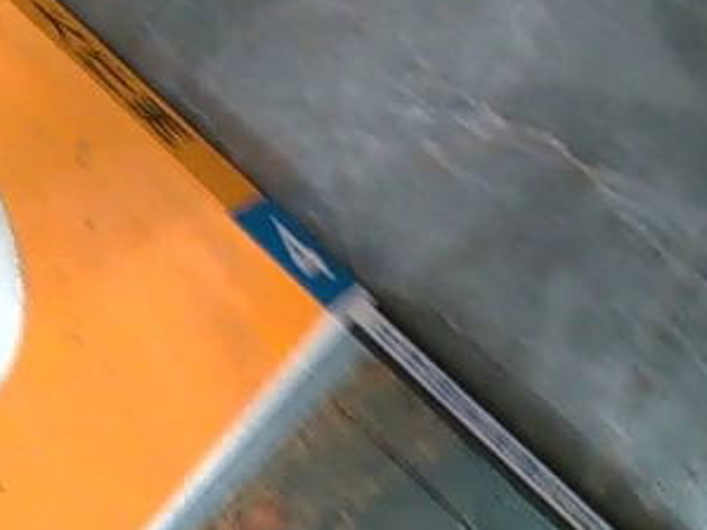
What distance is the surface at 223,367 from the camera at? Round it. -> 0.11 m.
In terms of distance to the camera, which is greater: the surface at 606,209 or the surface at 128,469? -> The surface at 128,469.
Give me the depth of the surface at 69,202. Round it. -> 0.11 m.
Tell me if the surface at 344,348 is nearer to the camera than 0.2 m. -> Yes.
